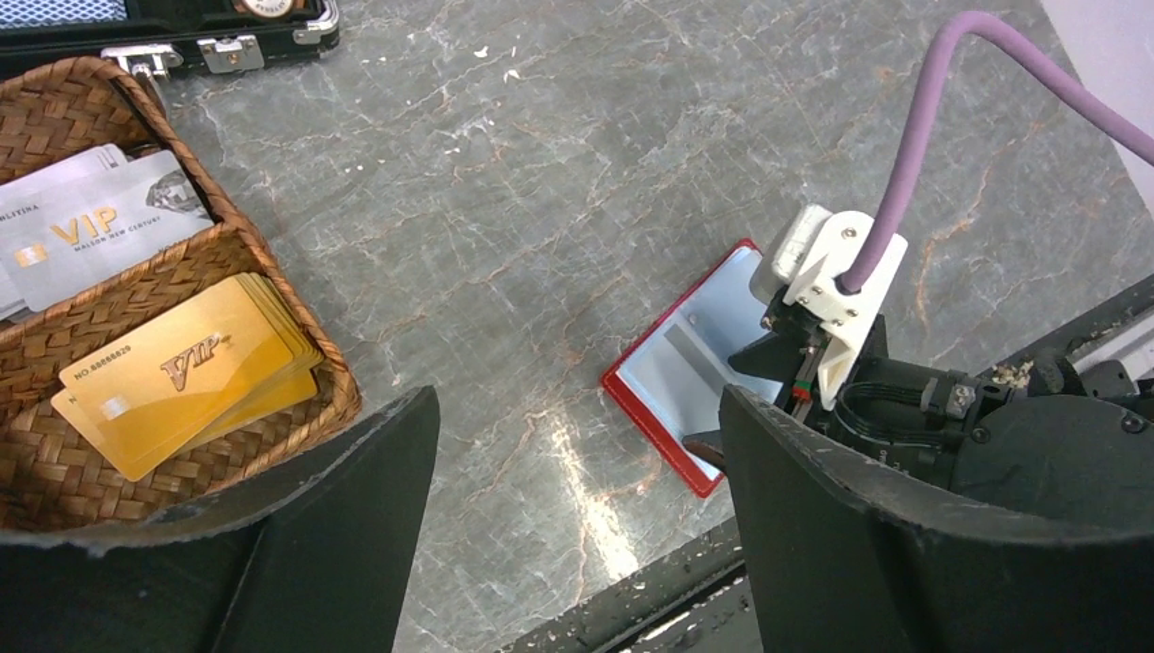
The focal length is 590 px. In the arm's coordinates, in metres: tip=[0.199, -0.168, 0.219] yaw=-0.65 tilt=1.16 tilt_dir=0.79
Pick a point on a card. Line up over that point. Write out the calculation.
Card: at (90, 230)
Spot straight below the gripper: (479, 449)
Offset right in the picture ≈ -0.195 m
Offset up in the picture ≈ 0.099 m
Picture right, in the arm's axes = (cos(yaw), sin(yaw)) = (cos(-0.65), sin(-0.65)) = (0.796, -0.605)
Picture up, in the arm's axes = (-sin(yaw), cos(yaw)) = (0.605, 0.796)
Move = offset right × picture right + offset up × picture up = -0.195 × (0.796, -0.605) + 0.099 × (0.605, 0.796) = (-0.095, 0.197) m
New position = tip + move = (0.199, -0.168) + (-0.095, 0.197) = (0.104, 0.029) m
Length of the move = √((-0.095)² + 0.197²) = 0.219 m
Lined up to begin with (within 0.02 m)? 0.219 ≥ 0.02, so no
